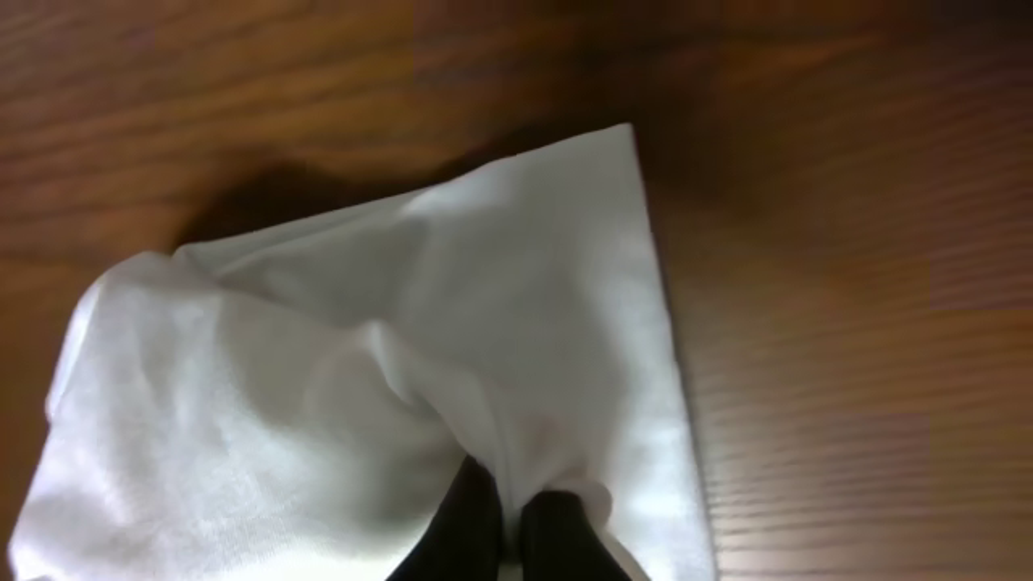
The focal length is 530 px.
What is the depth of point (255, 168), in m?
0.183
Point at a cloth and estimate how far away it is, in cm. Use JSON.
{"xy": [363, 341], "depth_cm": 14.7}
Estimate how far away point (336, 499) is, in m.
0.135
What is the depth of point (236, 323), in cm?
14.5
